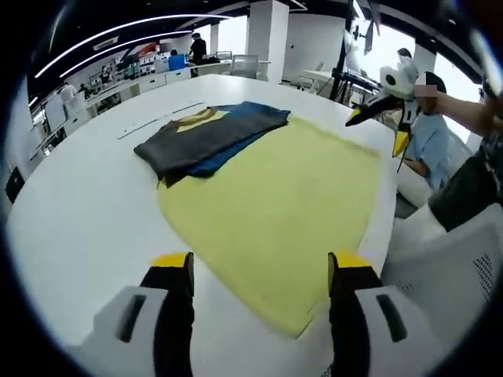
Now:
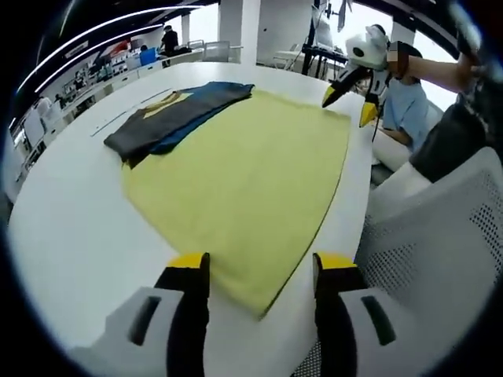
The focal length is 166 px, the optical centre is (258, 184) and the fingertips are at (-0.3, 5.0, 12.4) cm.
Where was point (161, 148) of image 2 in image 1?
[202, 171]
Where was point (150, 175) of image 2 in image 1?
[189, 198]
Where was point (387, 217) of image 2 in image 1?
[406, 257]
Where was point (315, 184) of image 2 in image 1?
[348, 223]
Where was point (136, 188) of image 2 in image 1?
[173, 209]
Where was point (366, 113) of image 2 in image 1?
[400, 143]
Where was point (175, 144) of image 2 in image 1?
[216, 169]
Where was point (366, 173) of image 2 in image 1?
[391, 210]
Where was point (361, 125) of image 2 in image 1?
[395, 154]
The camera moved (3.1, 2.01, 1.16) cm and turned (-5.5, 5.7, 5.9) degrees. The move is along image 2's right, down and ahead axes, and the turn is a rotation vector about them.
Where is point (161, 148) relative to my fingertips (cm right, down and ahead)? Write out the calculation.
In image 1: (202, 171)
Lens distortion: too large to triangulate
Depth ≈ 19.9 cm
Right of the camera ≈ -13.6 cm
Down from the camera ≈ -5.1 cm
Offset = (right, down, depth) − fingertips = (-13.6, -5.1, 19.9) − (-0.3, 5.0, 12.4) = (-13.3, -10.1, 7.5) cm
Is that point where the fingertips would close? no
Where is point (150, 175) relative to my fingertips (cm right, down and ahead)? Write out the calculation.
In image 1: (189, 198)
Lens distortion: too large to triangulate
Depth ≈ 17.1 cm
Right of the camera ≈ -13.2 cm
Down from the camera ≈ -1.1 cm
Offset = (right, down, depth) − fingertips = (-13.2, -1.1, 17.1) − (-0.3, 5.0, 12.4) = (-12.9, -6.1, 4.7) cm
Is that point where the fingertips would close? no
